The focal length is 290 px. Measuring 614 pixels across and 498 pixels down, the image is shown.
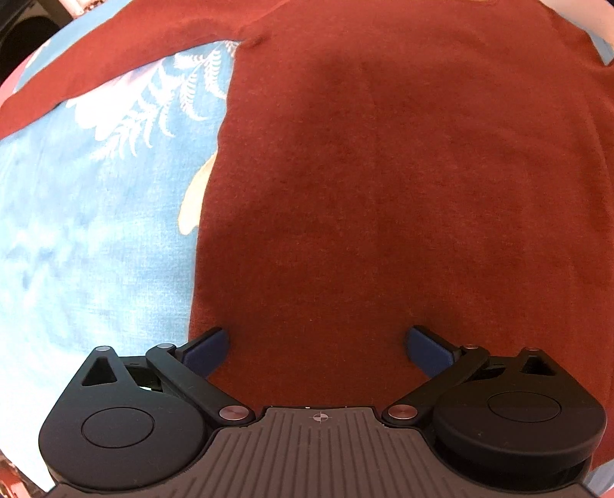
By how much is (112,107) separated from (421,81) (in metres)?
0.27

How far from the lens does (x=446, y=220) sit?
0.522 feet

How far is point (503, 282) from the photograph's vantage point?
0.506ft

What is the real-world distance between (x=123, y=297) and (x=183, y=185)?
0.298ft

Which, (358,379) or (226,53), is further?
(226,53)

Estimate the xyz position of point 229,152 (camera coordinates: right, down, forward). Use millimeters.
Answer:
(-58, -71, 170)

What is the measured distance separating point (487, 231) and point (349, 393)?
129 mm

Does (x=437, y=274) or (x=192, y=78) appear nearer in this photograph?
(x=437, y=274)

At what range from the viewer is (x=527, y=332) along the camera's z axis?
149 millimetres

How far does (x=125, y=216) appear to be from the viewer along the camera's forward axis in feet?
0.58

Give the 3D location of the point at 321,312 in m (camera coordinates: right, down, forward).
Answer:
(0.002, 0.028, 0.158)

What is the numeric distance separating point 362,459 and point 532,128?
0.806 ft

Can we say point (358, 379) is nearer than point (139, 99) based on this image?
Yes

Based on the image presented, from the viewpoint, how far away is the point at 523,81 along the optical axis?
16.6cm

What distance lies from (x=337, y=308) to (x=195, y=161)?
0.14 meters

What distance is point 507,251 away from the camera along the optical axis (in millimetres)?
156

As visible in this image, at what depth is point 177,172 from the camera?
0.18 m

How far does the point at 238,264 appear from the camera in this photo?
162 mm

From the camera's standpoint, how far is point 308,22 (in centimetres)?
17.7

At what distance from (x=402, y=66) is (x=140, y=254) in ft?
0.77

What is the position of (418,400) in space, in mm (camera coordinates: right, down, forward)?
(27, 37, 68)
